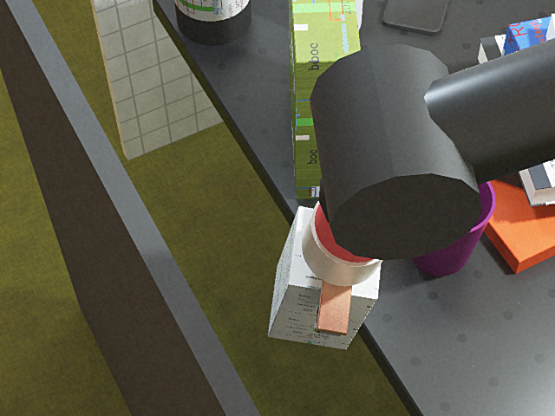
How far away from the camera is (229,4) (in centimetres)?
121.8

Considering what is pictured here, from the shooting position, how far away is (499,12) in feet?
4.22

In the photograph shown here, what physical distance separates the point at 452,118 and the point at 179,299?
0.25 m

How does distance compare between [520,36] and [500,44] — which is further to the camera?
[500,44]

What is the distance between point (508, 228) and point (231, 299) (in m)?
0.77

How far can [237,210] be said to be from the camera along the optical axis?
74.03 inches

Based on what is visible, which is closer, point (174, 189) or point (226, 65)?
point (226, 65)

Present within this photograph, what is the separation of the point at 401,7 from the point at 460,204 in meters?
0.68

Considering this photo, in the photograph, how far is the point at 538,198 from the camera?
1.06 meters

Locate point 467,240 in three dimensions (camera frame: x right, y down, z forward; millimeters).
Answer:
(177, 30, 1019)

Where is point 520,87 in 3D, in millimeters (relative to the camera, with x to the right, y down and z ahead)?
(141, -70, 638)

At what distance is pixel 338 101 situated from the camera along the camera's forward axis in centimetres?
66.7

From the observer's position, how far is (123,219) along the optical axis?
814mm

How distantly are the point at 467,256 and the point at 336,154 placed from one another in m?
0.45

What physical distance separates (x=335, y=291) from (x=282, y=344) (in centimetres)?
92.1

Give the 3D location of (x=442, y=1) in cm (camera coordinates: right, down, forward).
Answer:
(19.4, -24.3, 128.7)

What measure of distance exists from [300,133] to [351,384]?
737 mm

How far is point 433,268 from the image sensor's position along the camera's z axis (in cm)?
107.2

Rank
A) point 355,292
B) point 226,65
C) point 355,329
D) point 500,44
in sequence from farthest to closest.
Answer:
point 226,65 → point 500,44 → point 355,329 → point 355,292

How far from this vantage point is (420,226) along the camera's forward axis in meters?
0.66

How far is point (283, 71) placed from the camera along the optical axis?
1240mm

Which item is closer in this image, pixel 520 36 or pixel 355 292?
pixel 355 292

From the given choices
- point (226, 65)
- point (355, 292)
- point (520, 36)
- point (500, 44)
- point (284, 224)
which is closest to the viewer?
point (355, 292)
